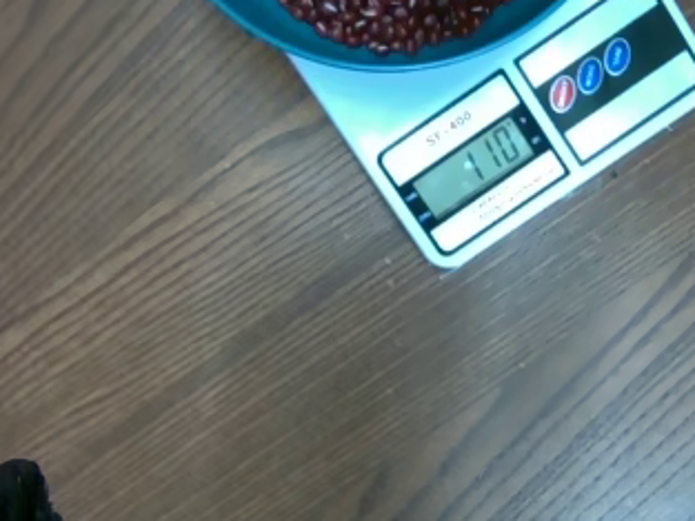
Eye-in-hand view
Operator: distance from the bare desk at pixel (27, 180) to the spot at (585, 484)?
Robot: around 304 mm
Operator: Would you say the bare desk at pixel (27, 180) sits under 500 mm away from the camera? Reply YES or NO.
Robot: YES
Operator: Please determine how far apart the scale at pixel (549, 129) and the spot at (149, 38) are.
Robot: around 192 mm
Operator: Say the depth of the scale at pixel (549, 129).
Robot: around 314 mm
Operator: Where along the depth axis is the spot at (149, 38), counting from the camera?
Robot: around 348 mm
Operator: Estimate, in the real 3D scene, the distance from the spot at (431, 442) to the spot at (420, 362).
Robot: around 39 mm
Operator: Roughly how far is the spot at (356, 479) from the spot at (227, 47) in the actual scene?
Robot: around 215 mm
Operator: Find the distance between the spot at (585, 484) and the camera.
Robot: around 337 mm
